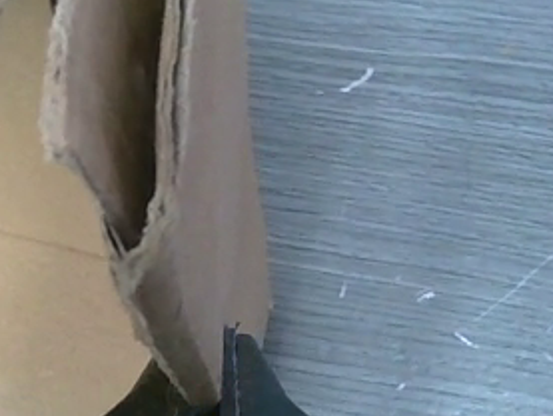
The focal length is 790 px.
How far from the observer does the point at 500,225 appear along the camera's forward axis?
250 millimetres

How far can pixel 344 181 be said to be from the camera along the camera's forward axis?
25.6 cm

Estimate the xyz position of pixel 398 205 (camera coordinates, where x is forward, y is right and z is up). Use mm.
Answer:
(253, 38, 1)

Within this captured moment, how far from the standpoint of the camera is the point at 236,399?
105mm

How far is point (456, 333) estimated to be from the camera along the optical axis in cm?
24.6

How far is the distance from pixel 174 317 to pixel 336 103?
0.169m

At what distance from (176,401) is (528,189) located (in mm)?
175

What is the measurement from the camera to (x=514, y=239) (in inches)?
9.80

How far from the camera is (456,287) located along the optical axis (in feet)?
0.813

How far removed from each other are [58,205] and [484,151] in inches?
5.30

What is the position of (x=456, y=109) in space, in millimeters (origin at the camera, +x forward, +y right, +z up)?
(256, 57, 31)

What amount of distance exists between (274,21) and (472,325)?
117 mm

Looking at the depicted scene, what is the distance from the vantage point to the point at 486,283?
9.74 inches

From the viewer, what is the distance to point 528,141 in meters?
0.253

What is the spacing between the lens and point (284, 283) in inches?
9.91

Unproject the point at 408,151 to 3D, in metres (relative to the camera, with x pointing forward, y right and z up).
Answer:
(0.256, 0.042, 0.018)

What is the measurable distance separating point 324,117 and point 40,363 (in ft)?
0.395
